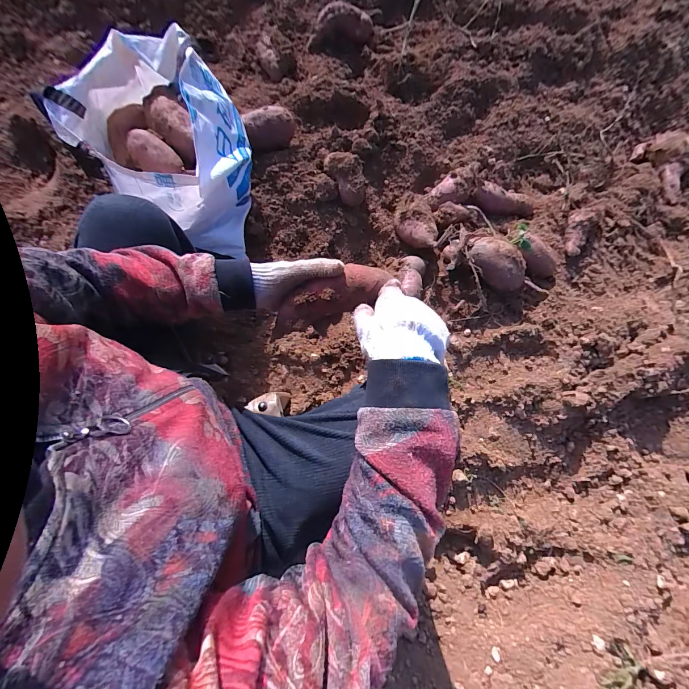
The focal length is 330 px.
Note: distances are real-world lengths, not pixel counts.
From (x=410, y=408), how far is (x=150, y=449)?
21.2cm

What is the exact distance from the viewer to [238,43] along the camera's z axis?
971 mm

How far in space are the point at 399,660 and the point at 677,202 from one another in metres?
1.332

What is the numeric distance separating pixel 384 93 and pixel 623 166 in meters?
0.702

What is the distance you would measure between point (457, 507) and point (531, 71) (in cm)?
121.7

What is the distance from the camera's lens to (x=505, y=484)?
78.3cm

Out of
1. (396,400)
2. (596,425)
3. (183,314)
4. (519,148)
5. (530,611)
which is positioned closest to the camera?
(396,400)

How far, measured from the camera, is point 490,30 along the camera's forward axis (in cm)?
100.6

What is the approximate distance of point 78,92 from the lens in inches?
24.89

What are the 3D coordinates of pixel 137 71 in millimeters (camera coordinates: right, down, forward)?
(-447, -588, 721)

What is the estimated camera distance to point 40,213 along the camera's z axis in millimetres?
810

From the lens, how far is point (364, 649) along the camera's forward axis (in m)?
0.222

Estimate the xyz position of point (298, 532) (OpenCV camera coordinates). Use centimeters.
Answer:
(-5.1, 21.1, 37.5)

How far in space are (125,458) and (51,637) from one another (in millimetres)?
109

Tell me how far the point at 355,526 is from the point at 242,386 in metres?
0.562

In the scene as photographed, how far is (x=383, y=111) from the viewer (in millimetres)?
882

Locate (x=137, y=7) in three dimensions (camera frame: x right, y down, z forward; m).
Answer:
(-0.621, -1.013, 1.005)

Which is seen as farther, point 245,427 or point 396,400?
point 245,427

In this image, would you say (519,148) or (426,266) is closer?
(426,266)

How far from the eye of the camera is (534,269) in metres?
0.849

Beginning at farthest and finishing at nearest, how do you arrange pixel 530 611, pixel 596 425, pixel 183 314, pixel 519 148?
pixel 519 148
pixel 596 425
pixel 530 611
pixel 183 314

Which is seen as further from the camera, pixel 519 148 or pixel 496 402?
pixel 519 148

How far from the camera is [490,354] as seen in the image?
0.821m
